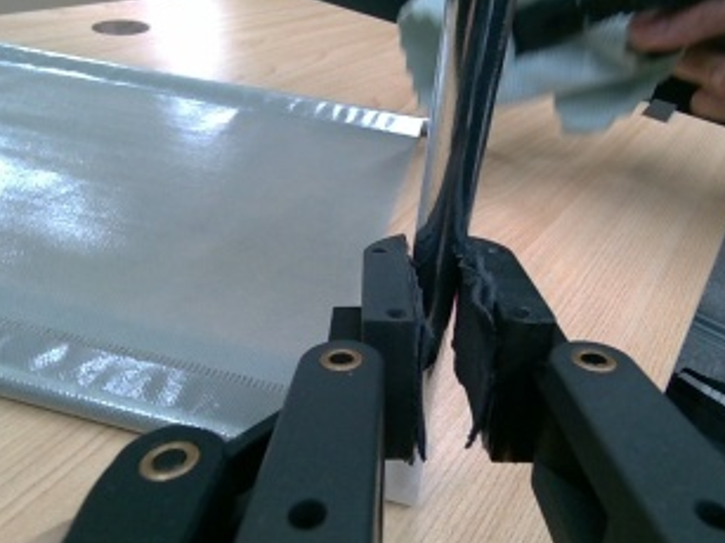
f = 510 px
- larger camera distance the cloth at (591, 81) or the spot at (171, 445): cloth at (591, 81)
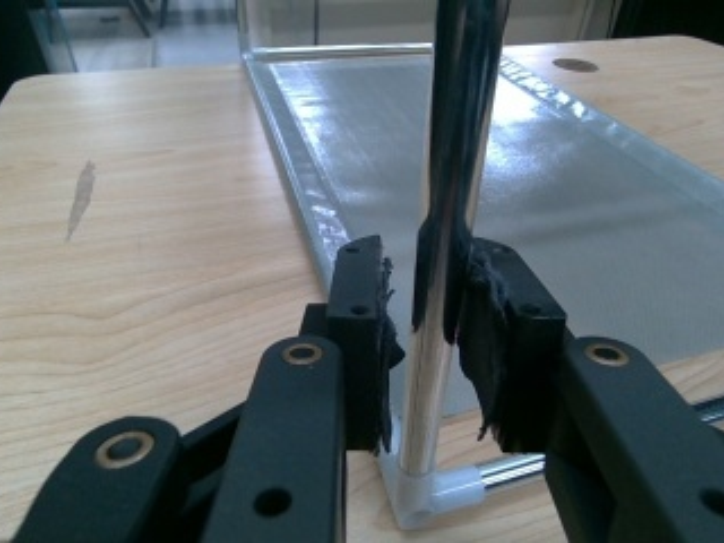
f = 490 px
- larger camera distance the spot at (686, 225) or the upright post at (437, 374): spot at (686, 225)
